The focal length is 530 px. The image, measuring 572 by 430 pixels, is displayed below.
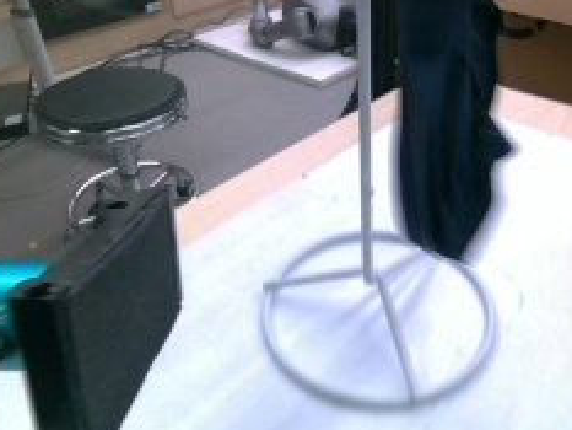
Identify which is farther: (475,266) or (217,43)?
(217,43)

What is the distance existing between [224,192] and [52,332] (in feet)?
1.330

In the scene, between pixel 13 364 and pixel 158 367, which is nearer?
pixel 13 364

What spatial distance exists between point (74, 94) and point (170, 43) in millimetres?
1621

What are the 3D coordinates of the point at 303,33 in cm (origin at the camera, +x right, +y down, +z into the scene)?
(8.0, -81.2, 234.9)

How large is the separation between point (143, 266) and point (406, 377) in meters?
0.224

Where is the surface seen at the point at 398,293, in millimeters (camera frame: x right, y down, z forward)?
(71, 49, 329)

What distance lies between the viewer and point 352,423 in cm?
26.3

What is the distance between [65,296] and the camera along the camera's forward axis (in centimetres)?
6.5

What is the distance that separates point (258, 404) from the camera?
0.278m

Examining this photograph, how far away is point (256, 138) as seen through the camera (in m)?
1.870

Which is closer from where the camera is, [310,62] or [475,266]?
[475,266]

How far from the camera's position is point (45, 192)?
1681mm

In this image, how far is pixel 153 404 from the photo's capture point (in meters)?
0.283

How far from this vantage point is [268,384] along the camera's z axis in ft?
0.938

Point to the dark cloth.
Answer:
(440, 82)

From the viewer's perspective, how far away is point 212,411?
277 mm

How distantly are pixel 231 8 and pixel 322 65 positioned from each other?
0.972 m
